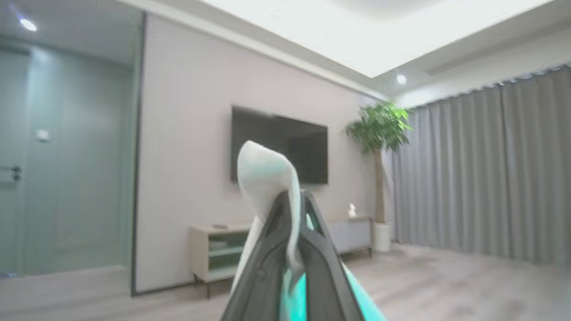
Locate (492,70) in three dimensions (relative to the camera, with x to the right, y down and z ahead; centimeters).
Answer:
(239.6, -104.1, 285.4)

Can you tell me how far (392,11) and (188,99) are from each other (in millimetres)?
2081

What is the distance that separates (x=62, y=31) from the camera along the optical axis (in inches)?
100.37

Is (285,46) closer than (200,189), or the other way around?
(200,189)

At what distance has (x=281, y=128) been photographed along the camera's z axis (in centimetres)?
256.9

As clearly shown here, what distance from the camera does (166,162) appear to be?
2013 mm

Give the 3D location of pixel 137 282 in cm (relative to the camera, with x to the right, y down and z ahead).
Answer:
(-110.8, 91.1, 182.5)

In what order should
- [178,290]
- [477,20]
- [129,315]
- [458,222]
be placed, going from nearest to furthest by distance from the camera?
[129,315] < [178,290] < [477,20] < [458,222]

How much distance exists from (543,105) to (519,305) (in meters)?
2.216

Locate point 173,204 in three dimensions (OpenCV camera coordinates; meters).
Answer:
(-0.889, 0.355, 2.001)

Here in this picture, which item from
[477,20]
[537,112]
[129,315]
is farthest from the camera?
[537,112]

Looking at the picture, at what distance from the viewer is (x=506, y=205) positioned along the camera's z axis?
2687 millimetres

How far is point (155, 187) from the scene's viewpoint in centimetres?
195.3

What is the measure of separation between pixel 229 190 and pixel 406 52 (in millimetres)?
2370

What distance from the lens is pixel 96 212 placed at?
2859mm

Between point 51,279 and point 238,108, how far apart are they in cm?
251.5

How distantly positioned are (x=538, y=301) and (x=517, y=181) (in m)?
1.599

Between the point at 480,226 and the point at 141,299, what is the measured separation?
3.589 meters

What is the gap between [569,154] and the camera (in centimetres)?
232.4

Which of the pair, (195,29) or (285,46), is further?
(285,46)

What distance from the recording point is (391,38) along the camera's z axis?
111.43 inches

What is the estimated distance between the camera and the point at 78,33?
2.609m

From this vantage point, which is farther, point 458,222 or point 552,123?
point 458,222
